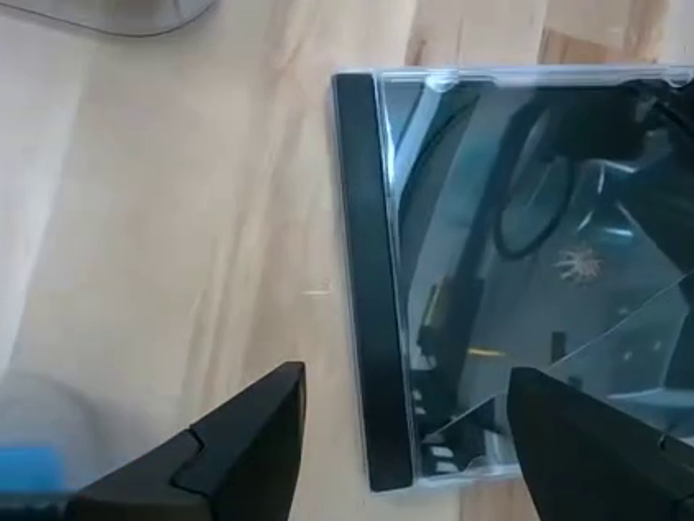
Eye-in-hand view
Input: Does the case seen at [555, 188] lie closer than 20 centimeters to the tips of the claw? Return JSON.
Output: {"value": true}
